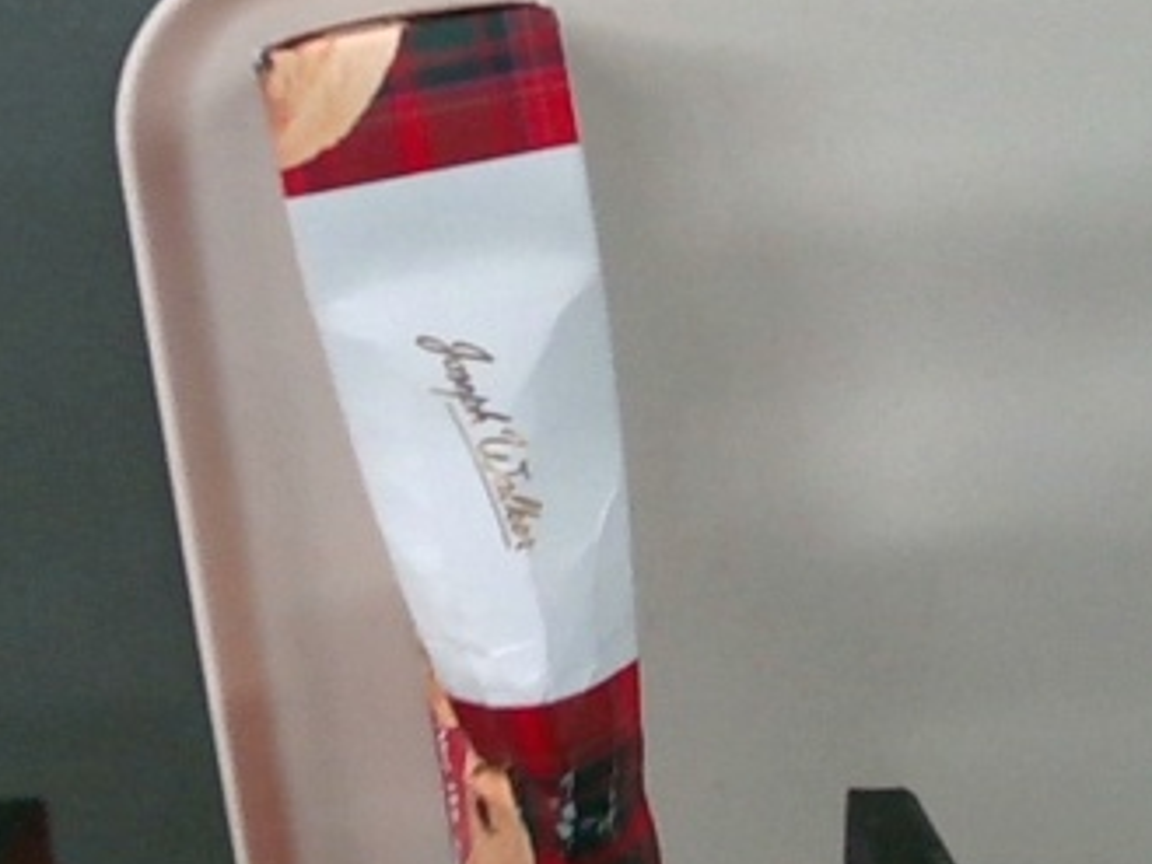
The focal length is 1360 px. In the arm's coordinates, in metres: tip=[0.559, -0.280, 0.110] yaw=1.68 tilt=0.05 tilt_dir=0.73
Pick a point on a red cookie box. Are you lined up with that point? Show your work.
Red cookie box: pixel (502, 666)
Where the gripper would land: (445, 697)
Offset right in the image ≈ 0.009 m
Offset up in the image ≈ 0.006 m
Image right, in the arm's axes = (cos(yaw), sin(yaw)) = (cos(1.68), sin(1.68)) = (-0.109, 0.994)
Image up, in the arm's axes = (-sin(yaw), cos(yaw)) = (-0.994, -0.109)
Move = offset right × image right + offset up × image up = 0.009 × (-0.109, 0.994) + 0.006 × (-0.994, -0.109) = (-0.007, 0.008) m
Goal = tip + move = (0.559, -0.280) + (-0.007, 0.008) = (0.552, -0.272) m
Distance to move = √((-0.007)² + 0.008²) = 0.011 m
Lined up (within 0.02 m)? 0.011 < 0.02, so yes
